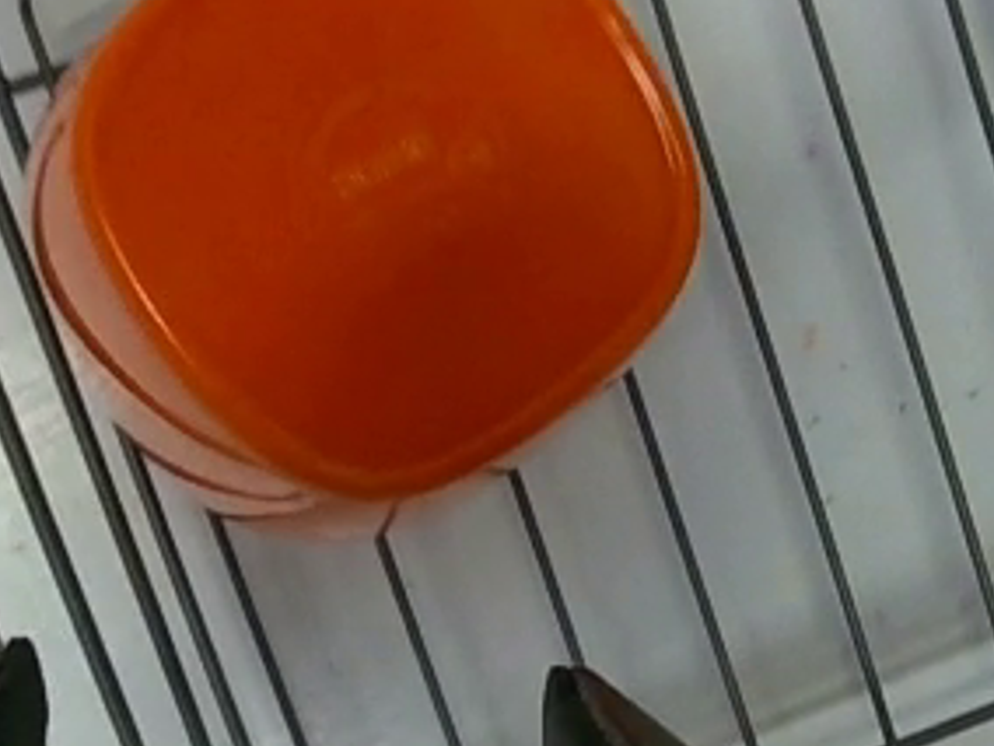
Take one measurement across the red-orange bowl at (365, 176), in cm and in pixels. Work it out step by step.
True size ≈ 9.4 cm
Opposite edges: (106, 380), (622, 11)
Apparent size = sqrt((622 - 106)^2 + (380 - 11)^2) = 634 px
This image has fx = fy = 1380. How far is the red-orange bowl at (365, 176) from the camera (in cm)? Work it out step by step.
Distance = focal length * true size / apparent size = 1380 * 9.4 / 634 = 20.5 cm
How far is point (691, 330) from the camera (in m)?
0.308
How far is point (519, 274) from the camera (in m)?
0.201
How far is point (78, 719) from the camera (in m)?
0.300
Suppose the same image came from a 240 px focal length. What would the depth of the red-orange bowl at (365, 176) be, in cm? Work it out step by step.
Distance = focal length * true size / apparent size = 240 * 9.4 / 634 = 3.6 cm
